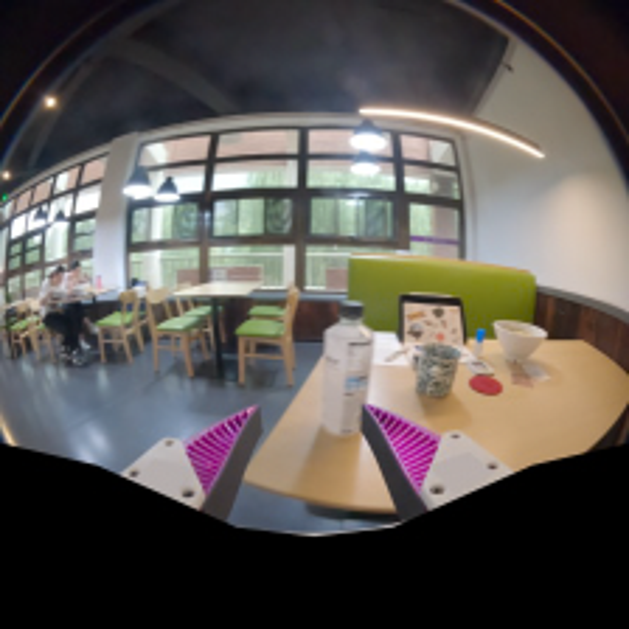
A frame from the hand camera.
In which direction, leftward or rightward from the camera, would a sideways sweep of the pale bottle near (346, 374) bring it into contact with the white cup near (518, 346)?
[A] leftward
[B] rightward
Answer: B
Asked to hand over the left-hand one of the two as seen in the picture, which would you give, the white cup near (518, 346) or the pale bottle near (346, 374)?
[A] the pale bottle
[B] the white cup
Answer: A
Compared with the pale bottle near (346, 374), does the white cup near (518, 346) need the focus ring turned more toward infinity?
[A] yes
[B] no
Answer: A
